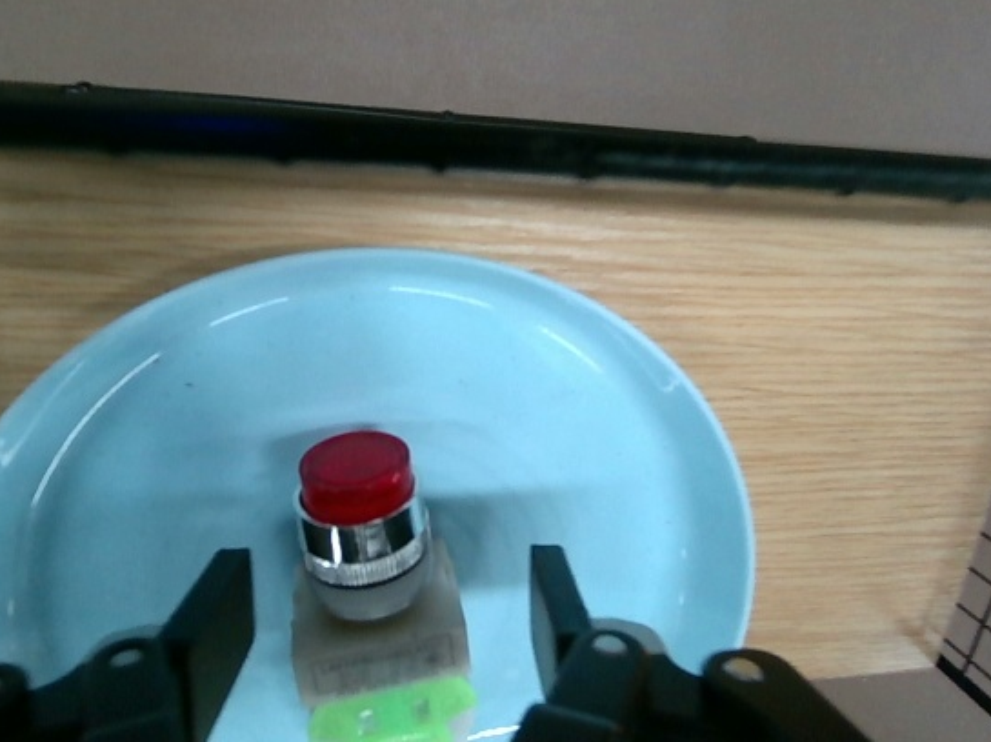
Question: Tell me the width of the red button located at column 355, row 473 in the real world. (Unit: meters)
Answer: 0.022 m

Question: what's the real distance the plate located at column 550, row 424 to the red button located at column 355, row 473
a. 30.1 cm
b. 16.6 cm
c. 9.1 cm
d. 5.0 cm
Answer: d. 5.0 cm

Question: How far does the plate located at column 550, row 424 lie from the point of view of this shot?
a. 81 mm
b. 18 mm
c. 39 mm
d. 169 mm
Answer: d. 169 mm

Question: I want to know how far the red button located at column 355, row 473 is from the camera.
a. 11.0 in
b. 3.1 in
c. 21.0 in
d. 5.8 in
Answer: d. 5.8 in

